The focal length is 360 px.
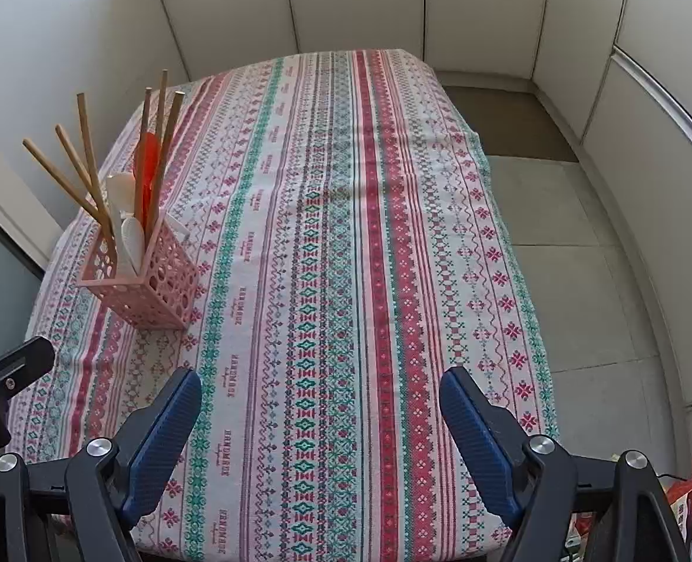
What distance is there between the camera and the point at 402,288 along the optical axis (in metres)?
0.346

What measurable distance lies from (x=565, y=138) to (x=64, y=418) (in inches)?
53.53

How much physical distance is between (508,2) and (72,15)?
117.4 cm

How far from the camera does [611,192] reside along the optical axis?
0.713 meters

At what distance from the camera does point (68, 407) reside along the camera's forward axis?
11.21 inches

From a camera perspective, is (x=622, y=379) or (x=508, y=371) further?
(x=622, y=379)

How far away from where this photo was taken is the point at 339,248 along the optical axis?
374 millimetres

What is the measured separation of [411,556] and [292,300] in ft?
0.844

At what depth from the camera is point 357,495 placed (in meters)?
0.251

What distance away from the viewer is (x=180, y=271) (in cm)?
32.2

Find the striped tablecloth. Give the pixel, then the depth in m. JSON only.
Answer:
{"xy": [393, 232], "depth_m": 0.380}

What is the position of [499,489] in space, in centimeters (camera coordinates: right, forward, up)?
(3.8, 7.1, -5.0)

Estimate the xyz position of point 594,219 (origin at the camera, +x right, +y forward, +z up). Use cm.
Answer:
(65.7, 77.7, 15.8)

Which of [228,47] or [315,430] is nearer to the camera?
[315,430]

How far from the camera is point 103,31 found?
0.564 meters

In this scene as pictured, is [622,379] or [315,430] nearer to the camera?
[315,430]

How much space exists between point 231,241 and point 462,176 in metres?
0.287

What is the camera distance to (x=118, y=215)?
271 mm
